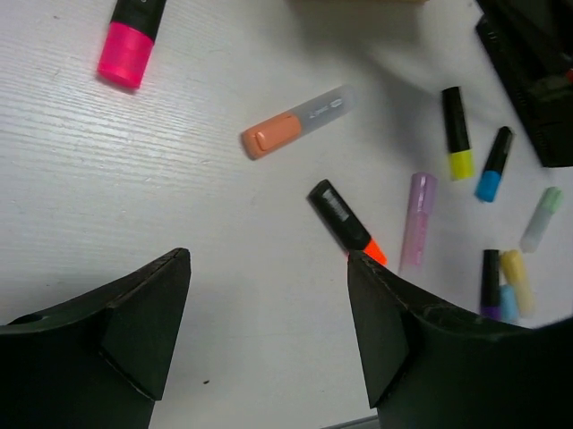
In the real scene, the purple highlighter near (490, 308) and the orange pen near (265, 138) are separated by 15.0 inches, point to point.
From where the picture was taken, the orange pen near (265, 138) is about 10.5 inches away.
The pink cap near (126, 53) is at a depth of 8.5 inches.
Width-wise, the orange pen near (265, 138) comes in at 0.9 inches.
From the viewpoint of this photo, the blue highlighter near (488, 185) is 17.1 inches away.
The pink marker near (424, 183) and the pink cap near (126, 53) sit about 11.8 inches from each other.
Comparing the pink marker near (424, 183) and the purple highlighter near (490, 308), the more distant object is the purple highlighter.
